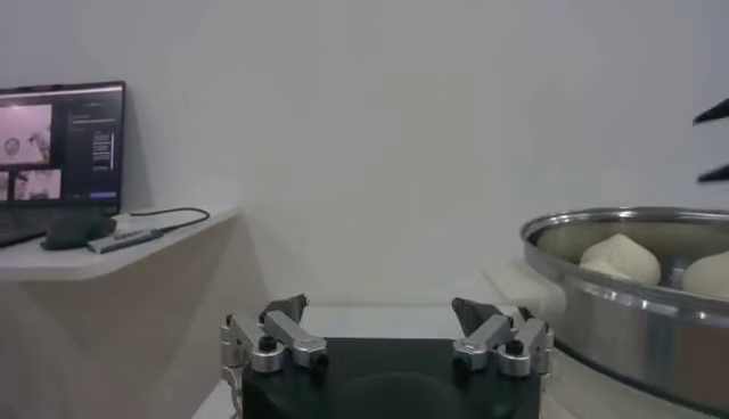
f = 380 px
The photo places point (566, 292) at a depth of twenty-nine centimetres.
From the look of it, point (384, 219) is seventy centimetres from the camera.
The camera sees point (661, 210) at a depth of forty-two centimetres.
Checking point (179, 121) against point (578, 87), the one with less depth is point (578, 87).
The scene depth at point (361, 239) is seventy-one centimetres.
In camera coordinates, point (391, 26) has a depth of sixty-five centimetres.
